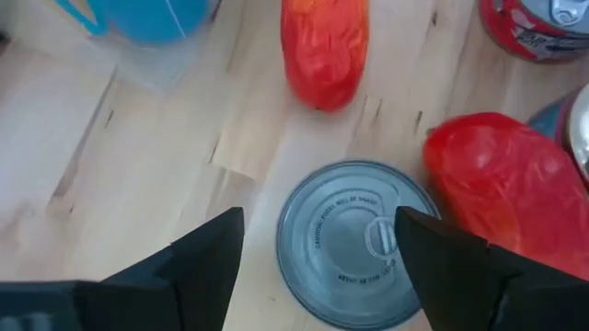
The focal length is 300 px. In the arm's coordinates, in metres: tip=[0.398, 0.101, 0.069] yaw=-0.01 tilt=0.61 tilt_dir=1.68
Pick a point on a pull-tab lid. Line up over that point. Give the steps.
Pull-tab lid: at (342, 268)
Spot straight below the gripper: (324, 228)
Offset right in the image: about 0.009 m
Offset up in the image: about -0.020 m
Image right, in the arm's axes = (cos(yaw), sin(yaw)) = (cos(-0.01), sin(-0.01)) = (1.000, -0.010)
Image up, in the arm's axes = (-sin(yaw), cos(yaw)) = (0.010, 1.000)
Move = offset right * image right + offset up * image up = 0.009 * (1.000, -0.010) + (-0.020) * (0.010, 1.000) = (0.009, -0.020) m
Goal = tip + move = (0.398, 0.101) + (0.009, -0.020) = (0.407, 0.081) m
Distance to move = sqrt(0.009^2 + (-0.020)^2) = 0.022 m
Lined up before the move (within 0.02 m)? 0.022 >= 0.02, so no
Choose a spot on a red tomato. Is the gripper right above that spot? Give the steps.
Red tomato: at (324, 24)
Spot straight below the gripper: (324, 228)
Offset right in the image: about 0.002 m
Offset up in the image: about 0.102 m
Image right, in the arm's axes = (cos(yaw), sin(yaw)) = (cos(-0.01), sin(-0.01)) = (1.000, -0.010)
Image up, in the arm's axes = (-sin(yaw), cos(yaw)) = (0.010, 1.000)
Move = offset right * image right + offset up * image up = 0.002 * (1.000, -0.010) + 0.102 * (0.010, 1.000) = (0.003, 0.102) m
Goal = tip + move = (0.398, 0.101) + (0.003, 0.102) = (0.401, 0.203) m
Distance to move = sqrt(0.003^2 + 0.102^2) = 0.102 m
Lined up (within 0.02 m)? 0.102 >= 0.02, so no
